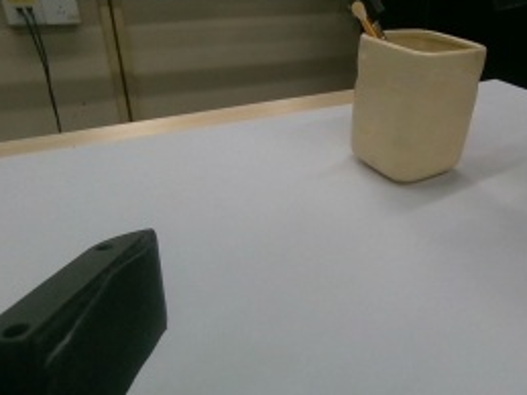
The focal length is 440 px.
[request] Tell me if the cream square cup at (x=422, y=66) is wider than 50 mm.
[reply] Yes.
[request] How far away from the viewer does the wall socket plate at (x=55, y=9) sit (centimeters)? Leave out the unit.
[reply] 119.1
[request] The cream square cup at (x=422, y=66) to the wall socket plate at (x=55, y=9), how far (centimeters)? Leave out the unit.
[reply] 127.5
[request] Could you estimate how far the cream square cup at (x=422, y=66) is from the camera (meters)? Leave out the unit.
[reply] 0.318
